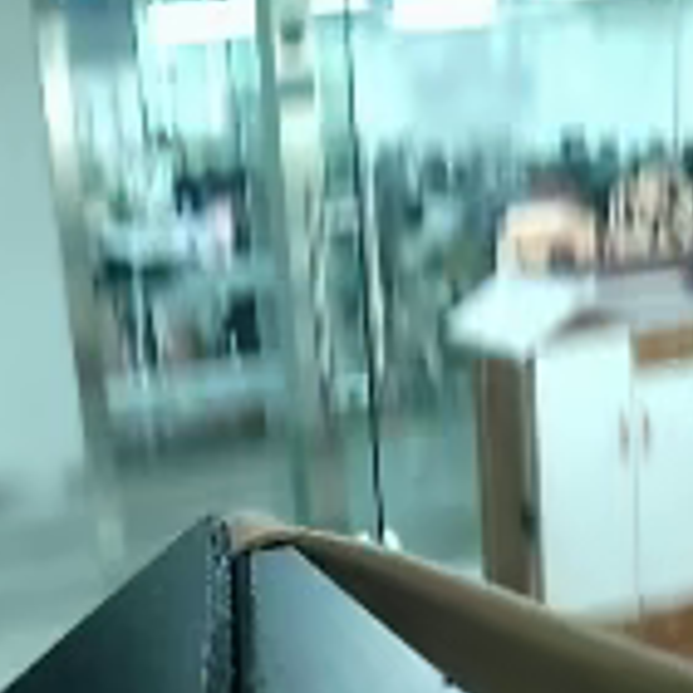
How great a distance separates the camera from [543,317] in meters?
2.849

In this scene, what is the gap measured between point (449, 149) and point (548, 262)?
0.405m

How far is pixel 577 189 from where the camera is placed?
3.391 m

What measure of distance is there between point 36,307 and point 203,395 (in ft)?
1.684

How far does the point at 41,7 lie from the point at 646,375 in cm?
172.0

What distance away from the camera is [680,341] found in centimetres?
282.2

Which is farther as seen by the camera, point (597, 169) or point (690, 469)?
point (597, 169)

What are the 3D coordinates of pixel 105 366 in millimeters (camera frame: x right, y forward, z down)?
(-634, 3080, 52)

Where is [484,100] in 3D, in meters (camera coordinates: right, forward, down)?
(0.372, 3.279, -0.670)

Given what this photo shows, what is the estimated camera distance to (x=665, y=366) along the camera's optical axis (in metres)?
2.817

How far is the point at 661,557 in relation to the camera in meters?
2.876

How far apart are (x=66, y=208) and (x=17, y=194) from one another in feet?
0.430

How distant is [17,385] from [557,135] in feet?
5.317

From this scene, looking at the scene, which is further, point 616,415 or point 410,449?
point 410,449

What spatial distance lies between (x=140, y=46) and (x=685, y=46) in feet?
5.013

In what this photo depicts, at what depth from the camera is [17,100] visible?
2895mm

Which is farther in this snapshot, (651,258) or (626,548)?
(651,258)

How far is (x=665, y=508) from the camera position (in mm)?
2866

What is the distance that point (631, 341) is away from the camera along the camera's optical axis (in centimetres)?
276.4

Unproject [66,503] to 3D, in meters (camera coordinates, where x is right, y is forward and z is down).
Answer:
(-0.727, 3.017, 0.409)

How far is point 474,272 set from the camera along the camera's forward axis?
3328mm
